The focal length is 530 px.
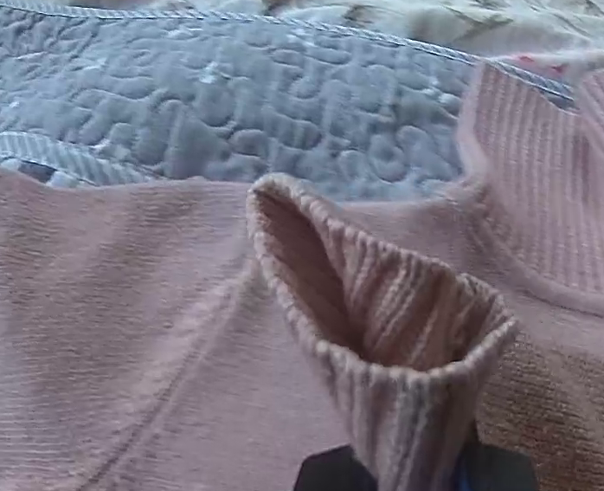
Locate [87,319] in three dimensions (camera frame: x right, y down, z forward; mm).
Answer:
(-91, 29, 208)

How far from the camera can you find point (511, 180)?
0.270 metres

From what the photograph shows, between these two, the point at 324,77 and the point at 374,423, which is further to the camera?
the point at 324,77

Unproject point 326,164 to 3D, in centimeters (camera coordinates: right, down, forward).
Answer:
(1.2, -4.2, 27.9)

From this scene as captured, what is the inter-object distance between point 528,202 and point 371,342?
0.197 metres

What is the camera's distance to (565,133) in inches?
11.78

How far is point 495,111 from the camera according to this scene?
0.296 metres

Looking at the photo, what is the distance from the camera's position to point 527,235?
243 millimetres

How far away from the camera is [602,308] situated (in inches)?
8.80

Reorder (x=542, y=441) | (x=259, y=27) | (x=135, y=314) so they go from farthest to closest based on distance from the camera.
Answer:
(x=259, y=27) > (x=135, y=314) > (x=542, y=441)

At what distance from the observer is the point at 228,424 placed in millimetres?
190

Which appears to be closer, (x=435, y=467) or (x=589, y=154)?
(x=435, y=467)

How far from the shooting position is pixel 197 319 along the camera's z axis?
0.710 feet

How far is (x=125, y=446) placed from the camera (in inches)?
7.16

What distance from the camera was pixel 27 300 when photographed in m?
0.202

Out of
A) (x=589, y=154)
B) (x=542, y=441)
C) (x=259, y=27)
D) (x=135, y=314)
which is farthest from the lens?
(x=259, y=27)

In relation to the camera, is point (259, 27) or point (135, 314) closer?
point (135, 314)

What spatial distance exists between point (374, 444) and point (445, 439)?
1.2cm

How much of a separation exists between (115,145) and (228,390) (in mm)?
145

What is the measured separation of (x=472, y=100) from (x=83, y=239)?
227mm

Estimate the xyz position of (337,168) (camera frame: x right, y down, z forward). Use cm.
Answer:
(1.8, -4.1, 27.9)

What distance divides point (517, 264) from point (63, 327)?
202 millimetres

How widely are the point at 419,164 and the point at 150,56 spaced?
0.177 m
